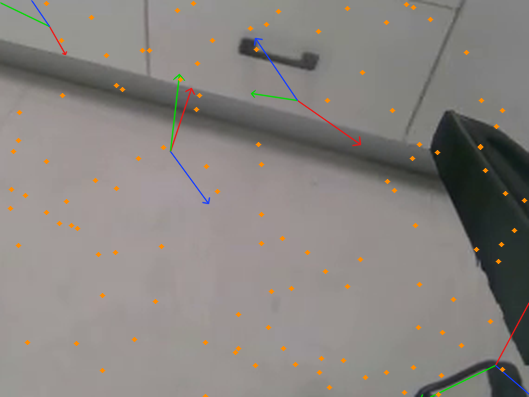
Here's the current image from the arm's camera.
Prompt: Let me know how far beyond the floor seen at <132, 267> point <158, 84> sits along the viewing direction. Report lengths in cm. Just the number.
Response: 13.2

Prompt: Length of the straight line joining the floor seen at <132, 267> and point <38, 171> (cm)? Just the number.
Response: 22.0

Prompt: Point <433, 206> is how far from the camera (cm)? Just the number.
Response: 96.9

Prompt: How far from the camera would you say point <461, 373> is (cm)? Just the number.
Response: 81.4

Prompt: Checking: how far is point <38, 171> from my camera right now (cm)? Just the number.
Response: 89.5

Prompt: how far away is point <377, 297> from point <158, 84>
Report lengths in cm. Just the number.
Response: 45.3

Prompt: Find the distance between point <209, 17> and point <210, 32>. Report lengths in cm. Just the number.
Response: 2.3

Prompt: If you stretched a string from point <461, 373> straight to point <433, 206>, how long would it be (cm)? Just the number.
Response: 25.5

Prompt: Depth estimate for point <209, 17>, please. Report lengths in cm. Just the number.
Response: 79.9

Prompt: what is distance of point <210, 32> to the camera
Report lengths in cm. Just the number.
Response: 81.6

